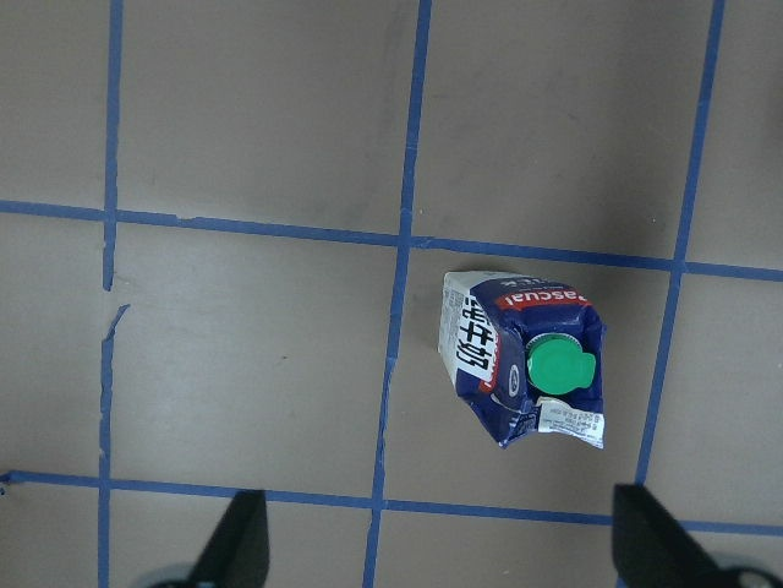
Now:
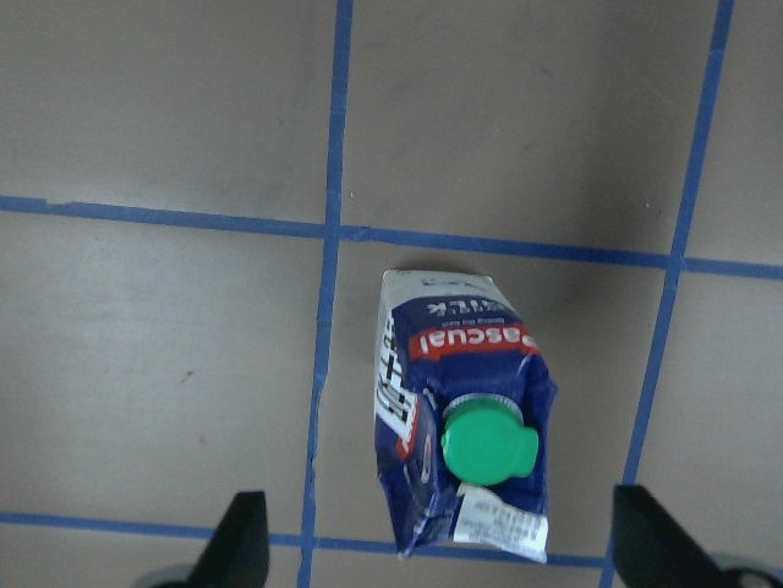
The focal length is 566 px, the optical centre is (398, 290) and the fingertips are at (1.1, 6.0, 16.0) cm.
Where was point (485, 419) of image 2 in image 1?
[557, 347]
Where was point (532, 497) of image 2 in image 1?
[592, 402]
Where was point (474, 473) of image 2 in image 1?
[550, 386]
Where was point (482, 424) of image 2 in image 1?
[555, 351]
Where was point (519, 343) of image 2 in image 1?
[576, 299]
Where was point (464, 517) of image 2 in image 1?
[544, 417]
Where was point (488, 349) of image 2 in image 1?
[556, 303]
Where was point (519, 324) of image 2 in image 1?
[573, 289]
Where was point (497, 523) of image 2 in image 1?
[568, 420]
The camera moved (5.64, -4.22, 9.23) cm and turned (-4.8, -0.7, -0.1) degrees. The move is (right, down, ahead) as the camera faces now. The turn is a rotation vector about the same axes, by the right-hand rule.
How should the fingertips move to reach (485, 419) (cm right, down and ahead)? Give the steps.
In image 1: (557, 347)
Lens distortion: small
Corrected for the turn = (557, 347) rotated by (4.8, 0.7, 0.1) degrees = (564, 300)
Shift in y = 300 − 419 = -119 px
Pixels from centre = 300 − 290 = 10 px
Depth = (focal length × move down − pixels from centre × move ahead) / shift = (566 × (-4.22) − 10 × 9.23) / (-119) = (-2388.52 − 92.3) / (-119) = -2480.82 / (-119) = 20.8 cm
Right of the camera = (x − centre x) × depth / focal length = (485 − 398) × 20.8 / 566 = 3.2 cm
Down from the camera = (y − centre y) × depth / focal length = (419 − 290) × 20.8 / 566 = 4.7 cm
Offset = (right, down, depth) − fingertips = (3.2, 4.7, 20.8) − (1.1, 6.0, 16.0) = (2.1, -1.3, 4.8) cm
Between the fingers? no
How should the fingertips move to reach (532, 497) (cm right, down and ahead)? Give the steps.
In image 1: (592, 402)
Lens distortion: small
Corrected for the turn = (592, 402) rotated by (4.8, 0.7, 0.1) degrees = (597, 354)
Shift in y = 354 − 497 = -143 px
Pixels from centre = 354 − 290 = 64 px
Depth = (focal length × move down − pixels from centre × move ahead) / shift = (566 × (-4.22) − 64 × 9.23) / (-143) = (-2388.52 − 590.72) / (-143) = -2979.24 / (-143) = 20.8 cm
Right of the camera = (x − centre x) × depth / focal length = (532 − 398) × 20.8 / 566 = 4.9 cm
Down from the camera = (y − centre y) × depth / focal length = (497 − 290) × 20.8 / 566 = 7.6 cm
Offset = (right, down, depth) − fingertips = (4.9, 7.6, 20.8) − (1.1, 6.0, 16.0) = (3.8, 1.6, 4.8) cm
Between the fingers? no
